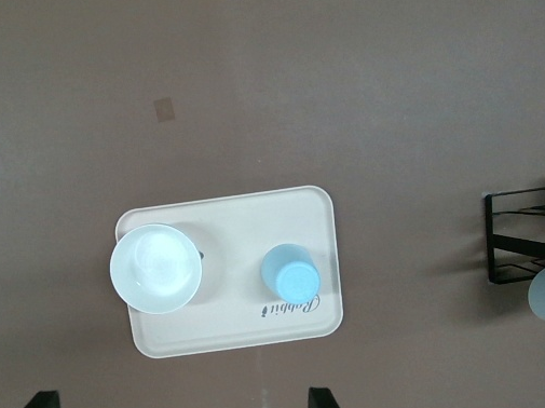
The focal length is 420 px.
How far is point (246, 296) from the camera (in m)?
0.61
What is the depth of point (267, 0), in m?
0.55
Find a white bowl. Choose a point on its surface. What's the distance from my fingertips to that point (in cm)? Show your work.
Where the fingertips would meet: pixel (186, 397), depth ≈ 16.4 cm
White bowl: pixel (157, 270), depth ≈ 58.6 cm
Forward = object depth − fingertip depth = 58.6 − 16.4 = 42.2 cm
Right of the fingertips ≈ -6.8 cm
Down from the fingertips ≈ -1.8 cm
Straight-line distance = √(forward² + right² + down²) = √(42.2² + (-6.8)² + (-1.8)²) = 42.8 cm
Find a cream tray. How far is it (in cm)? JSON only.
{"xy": [230, 326], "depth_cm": 61.3}
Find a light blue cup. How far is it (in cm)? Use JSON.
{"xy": [290, 274], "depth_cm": 51.6}
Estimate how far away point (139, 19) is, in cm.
55.5
